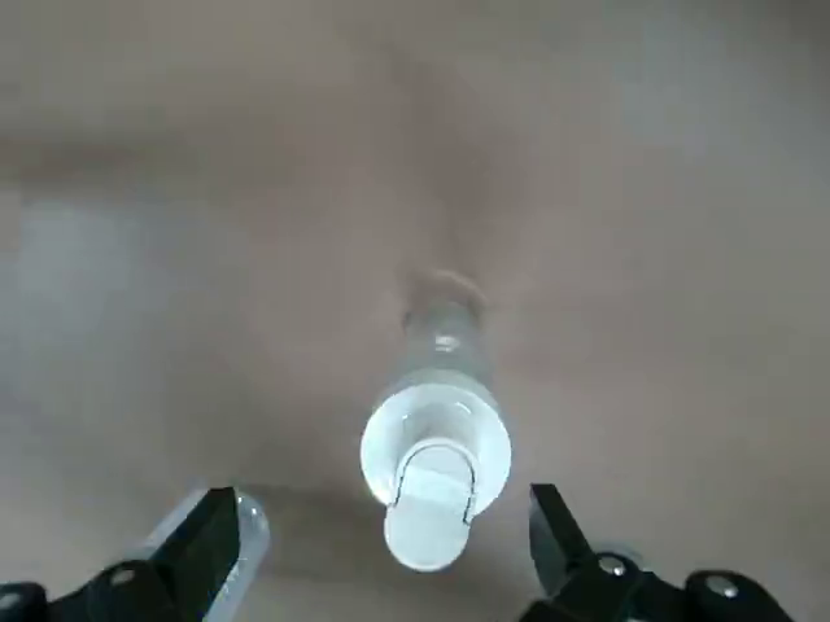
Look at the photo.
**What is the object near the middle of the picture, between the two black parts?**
It looks like a clear bottle with a white flip-top cap, seen from above.

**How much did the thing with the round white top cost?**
I can't tell its price from the photo.

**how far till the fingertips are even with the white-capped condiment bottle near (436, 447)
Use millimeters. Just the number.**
14

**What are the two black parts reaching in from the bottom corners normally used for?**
They look like gripper fingers, which are used for grasping and holding objects.

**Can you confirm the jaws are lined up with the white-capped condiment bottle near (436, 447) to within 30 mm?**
yes

